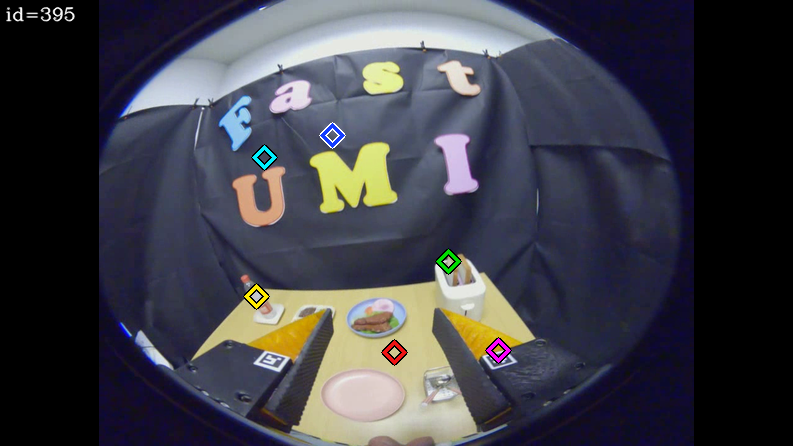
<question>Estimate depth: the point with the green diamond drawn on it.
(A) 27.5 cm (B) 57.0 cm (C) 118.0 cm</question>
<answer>B</answer>
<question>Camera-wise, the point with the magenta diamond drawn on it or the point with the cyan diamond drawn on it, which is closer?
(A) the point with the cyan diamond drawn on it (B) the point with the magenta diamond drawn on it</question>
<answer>B</answer>
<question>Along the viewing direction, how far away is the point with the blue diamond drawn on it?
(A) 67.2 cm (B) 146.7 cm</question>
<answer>A</answer>
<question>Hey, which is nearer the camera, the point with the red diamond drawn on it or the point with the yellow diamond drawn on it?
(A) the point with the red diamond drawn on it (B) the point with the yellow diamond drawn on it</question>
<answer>A</answer>
